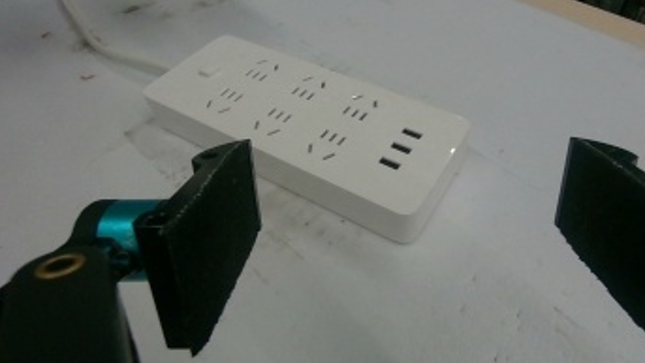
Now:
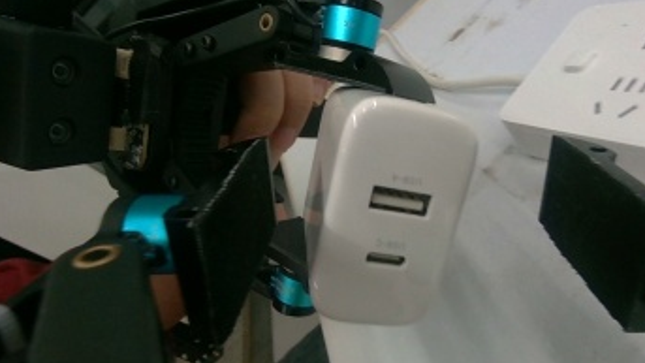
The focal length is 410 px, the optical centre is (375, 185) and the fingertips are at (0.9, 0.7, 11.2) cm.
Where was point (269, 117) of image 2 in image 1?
out of view
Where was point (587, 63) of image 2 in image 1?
[213, 72]
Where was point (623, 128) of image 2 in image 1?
[219, 120]
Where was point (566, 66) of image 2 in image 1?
[200, 71]
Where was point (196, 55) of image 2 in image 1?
out of view
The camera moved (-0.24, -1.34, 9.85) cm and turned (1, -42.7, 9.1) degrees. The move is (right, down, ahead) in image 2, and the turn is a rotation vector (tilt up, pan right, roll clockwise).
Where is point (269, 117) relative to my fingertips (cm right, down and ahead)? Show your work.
Same point in image 1: out of view, so can't triangulate
Depth by eye ~ 17.1 cm
Right of the camera = (x - centre x) * depth / focal length = (269 - 375) * 17.1 / 410 = -4.4 cm
Down from the camera = (y - centre y) * depth / focal length = (117 - 185) * 17.1 / 410 = -2.8 cm
From the fingertips = (right, down, depth) - fingertips = (-4.4, -2.8, 17.1) - (0.9, 0.7, 11.2) = (-5.3, -3.5, 5.9) cm
Between the fingers? no
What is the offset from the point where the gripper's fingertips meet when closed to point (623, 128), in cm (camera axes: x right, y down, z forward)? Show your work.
Same point in image 1: (219, 120)
Lens distortion: small
Corrected for the turn = (219, 120) rotated by (-1, 42.7, -9.1) degrees = (530, 128)
Disparity in x = 530 - 623 = -93 px
Pixels from centre = 530 - 375 = 155 px
Depth = (focal length * move right - pixels from centre * move ahead) / disparity = (410 * (-0.24) - 155 * 9.85) / (-93) = (-98.4 - 1526.75) / (-93) = -1625.15 / (-93) = 17.5 cm
Right of the camera = (x - centre x) * depth / focal length = (623 - 375) * 17.5 / 410 = 10.6 cm
Down from the camera = (y - centre y) * depth / focal length = (128 - 185) * 17.5 / 410 = -2.4 cm
From the fingertips = (right, down, depth) - fingertips = (10.6, -2.4, 17.5) - (0.9, 0.7, 11.2) = (9.7, -3.1, 6.3) cm
Between the fingers? no
